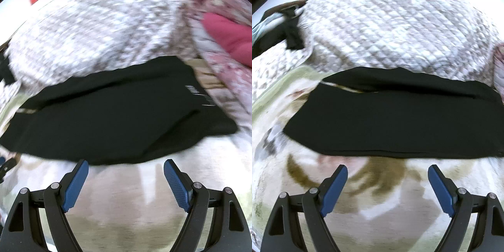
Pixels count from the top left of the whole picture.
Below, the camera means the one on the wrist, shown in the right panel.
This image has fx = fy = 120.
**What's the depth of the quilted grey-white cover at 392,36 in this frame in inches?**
13.4 in from the camera.

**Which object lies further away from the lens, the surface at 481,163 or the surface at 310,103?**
The more distant is the surface at 310,103.

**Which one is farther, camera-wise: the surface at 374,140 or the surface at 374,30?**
I think the surface at 374,30.

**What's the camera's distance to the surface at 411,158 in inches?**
Somewhere near 5.6 in.

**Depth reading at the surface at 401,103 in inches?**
Approximately 9.1 in.

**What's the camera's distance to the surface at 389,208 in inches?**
That's 3.8 in.

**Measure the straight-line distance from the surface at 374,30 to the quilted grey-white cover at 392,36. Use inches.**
2.7 in or so.

